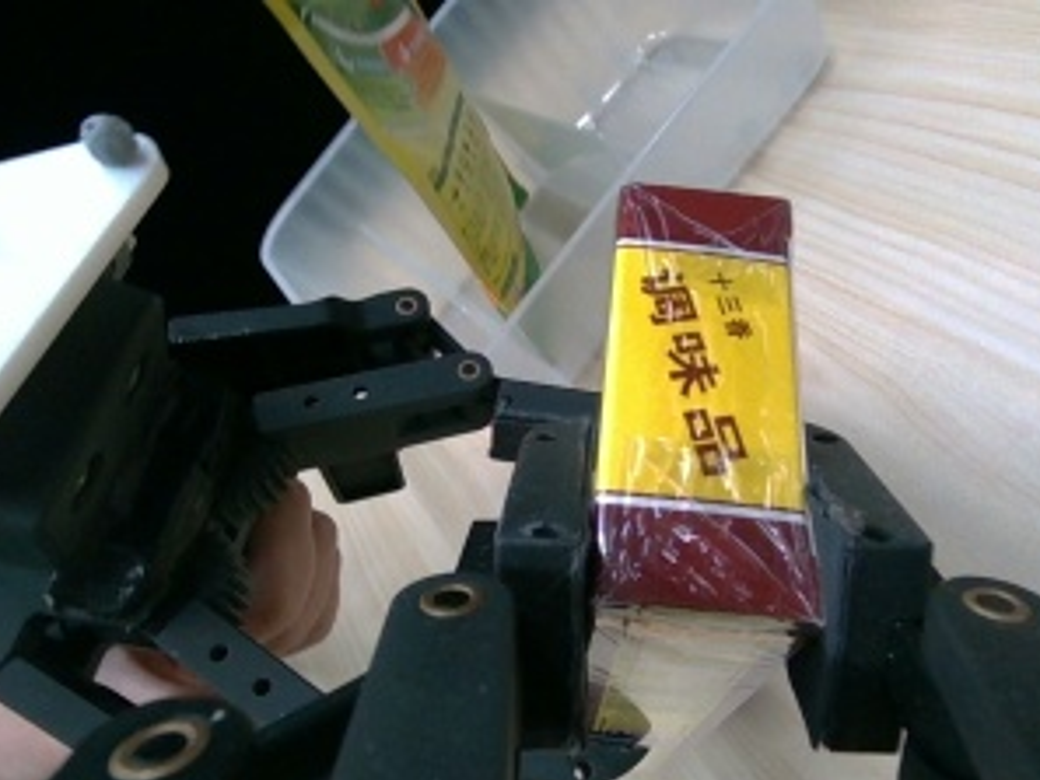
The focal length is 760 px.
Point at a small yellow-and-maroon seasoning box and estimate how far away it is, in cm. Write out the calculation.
Pixel: (709, 568)
Opposite edges: (596, 469), (803, 473)
Apparent size = √((803 - 596)² + (473 - 469)²) = 207 px
Physical size ≈ 2.3 cm
Depth = focal length · physical size / apparent size = 760 · 2.3 / 207 = 8.4 cm
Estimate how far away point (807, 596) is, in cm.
7.7
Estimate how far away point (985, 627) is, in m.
0.065
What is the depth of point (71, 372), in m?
0.115
